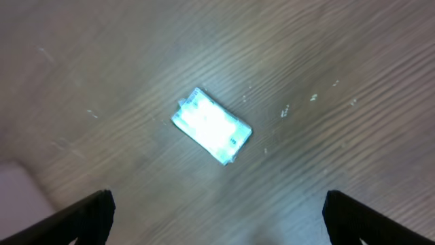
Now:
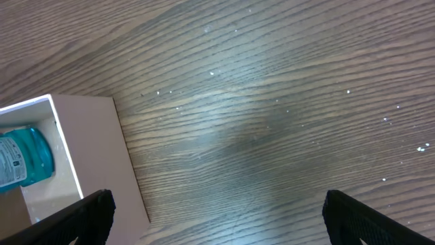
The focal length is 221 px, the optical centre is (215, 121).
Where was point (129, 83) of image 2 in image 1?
[27, 144]
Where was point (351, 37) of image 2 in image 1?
[188, 38]
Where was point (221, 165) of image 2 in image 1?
[127, 186]
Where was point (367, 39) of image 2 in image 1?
[202, 35]
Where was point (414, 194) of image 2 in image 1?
[296, 153]
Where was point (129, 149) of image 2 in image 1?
[48, 200]
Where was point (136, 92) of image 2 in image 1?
[35, 150]
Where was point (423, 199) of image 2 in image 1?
[304, 154]
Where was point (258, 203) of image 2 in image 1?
[171, 209]
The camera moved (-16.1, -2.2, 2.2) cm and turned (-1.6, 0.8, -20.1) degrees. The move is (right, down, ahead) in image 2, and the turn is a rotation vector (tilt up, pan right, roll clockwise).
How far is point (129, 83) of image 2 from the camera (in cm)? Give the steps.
Match in image 1: (27, 144)
Lens distortion: small
With the camera's turn undone = (27, 144) rotated by (1.6, -0.8, 20.1) degrees = (26, 71)
Disparity in x = 26 − 129 = -103 px
Pixels from centre = 26 − 215 = -189 px
Depth = (focal length × move right − pixels from centre × move ahead) ÷ disparity = (221 × (-16.1) − (-189) × 2.2) ÷ (-103) = (-3558.1 − (-415.8)) ÷ (-103) = -3142.3 ÷ (-103) = 30.5 cm
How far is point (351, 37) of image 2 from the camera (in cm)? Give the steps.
Match in image 1: (188, 38)
Lens distortion: small
With the camera's turn undone = (188, 38) rotated by (1.6, -0.8, 20.1) degrees = (216, 26)
Disparity in x = 216 − 351 = -135 px
Pixels from centre = 216 − 215 = 1 px
Depth = (focal length × move right − pixels from centre × move ahead) ÷ disparity = (221 × (-16.1) − 1 × 2.2) ÷ (-135) = (-3558.1 − 2.2) ÷ (-135) = -3560.3 ÷ (-135) = 26.4 cm
